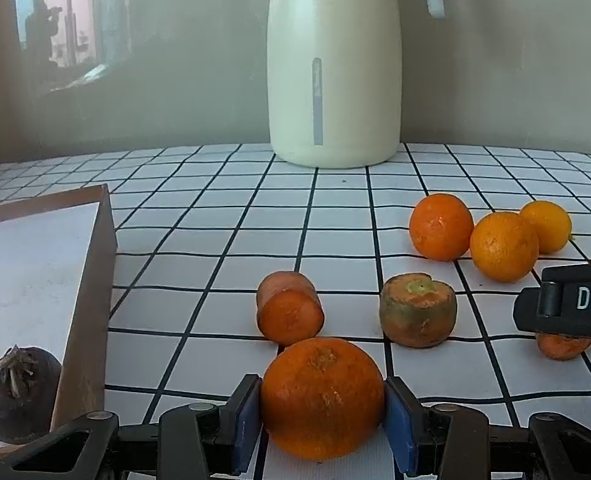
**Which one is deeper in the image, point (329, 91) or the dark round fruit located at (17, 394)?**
point (329, 91)

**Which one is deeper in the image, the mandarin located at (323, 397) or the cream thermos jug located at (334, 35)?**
the cream thermos jug

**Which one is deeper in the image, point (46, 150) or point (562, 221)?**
point (46, 150)

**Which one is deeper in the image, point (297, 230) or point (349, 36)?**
point (349, 36)

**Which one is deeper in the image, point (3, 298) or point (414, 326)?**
point (3, 298)

